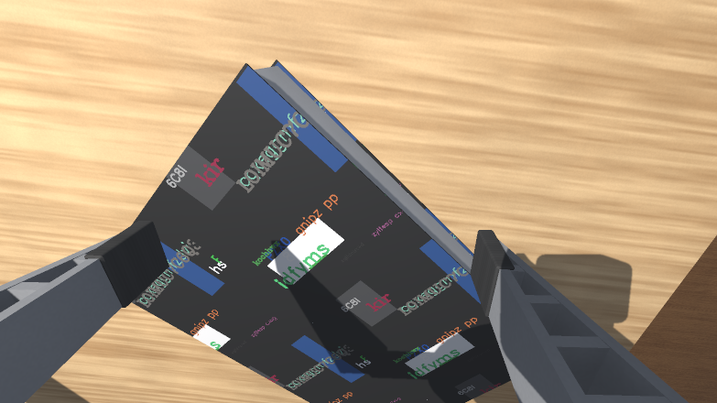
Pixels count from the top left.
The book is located 0.057 m from the end effector's fingertips.
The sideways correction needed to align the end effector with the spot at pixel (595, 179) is 0.133 m right.
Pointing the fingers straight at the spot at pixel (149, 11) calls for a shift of 0.081 m left and 0.074 m up.
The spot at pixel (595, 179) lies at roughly 0.166 m from the camera.
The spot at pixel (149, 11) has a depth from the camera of 0.135 m.
